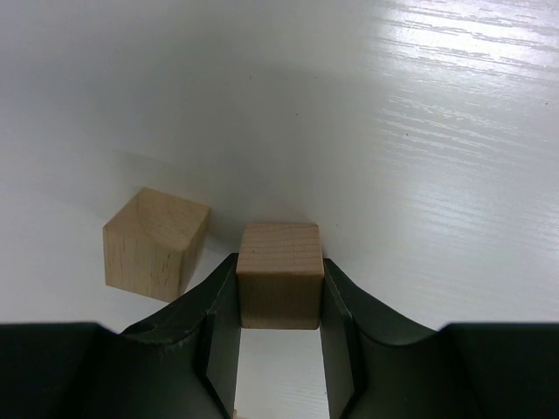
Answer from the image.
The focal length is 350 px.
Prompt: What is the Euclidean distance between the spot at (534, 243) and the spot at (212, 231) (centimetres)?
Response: ~13.0 cm.

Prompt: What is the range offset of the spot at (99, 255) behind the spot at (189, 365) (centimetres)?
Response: ~10.1 cm.

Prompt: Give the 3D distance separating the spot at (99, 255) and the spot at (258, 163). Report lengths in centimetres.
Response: ~9.5 cm.

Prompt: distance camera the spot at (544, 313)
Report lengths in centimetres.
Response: ~15.2 cm.

